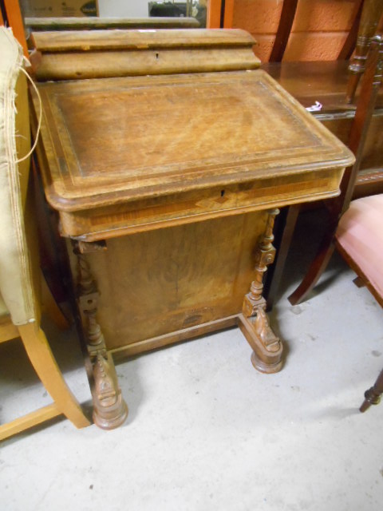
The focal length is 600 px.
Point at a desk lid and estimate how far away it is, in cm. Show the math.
Location: (174, 135)
Edge pixels: (42, 142), (327, 130)
Size in the image = sqrt((327 - 42)^2 + (142 - 130)^2) = 285 px
Actual size ≈ 52.0 cm
Depth = focal length * actual size / size in the image = 600 * 52.0 / 285 = 109.5 cm
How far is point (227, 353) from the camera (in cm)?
154.1
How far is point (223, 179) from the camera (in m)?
1.029
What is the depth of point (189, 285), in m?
1.420
